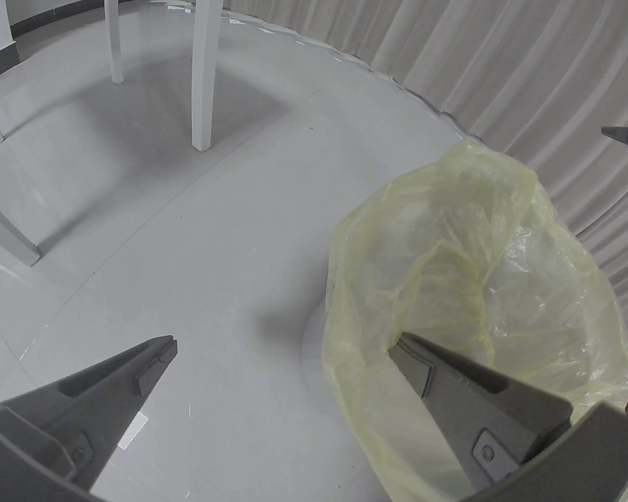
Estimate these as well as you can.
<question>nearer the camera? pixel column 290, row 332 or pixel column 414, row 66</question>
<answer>Pixel column 290, row 332</answer>
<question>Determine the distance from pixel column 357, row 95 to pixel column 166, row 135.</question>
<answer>679 mm</answer>
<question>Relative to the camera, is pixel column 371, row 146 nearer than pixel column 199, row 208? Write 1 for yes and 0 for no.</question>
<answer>0</answer>
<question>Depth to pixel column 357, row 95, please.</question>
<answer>729 mm</answer>
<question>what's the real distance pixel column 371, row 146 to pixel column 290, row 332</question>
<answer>504 mm</answer>
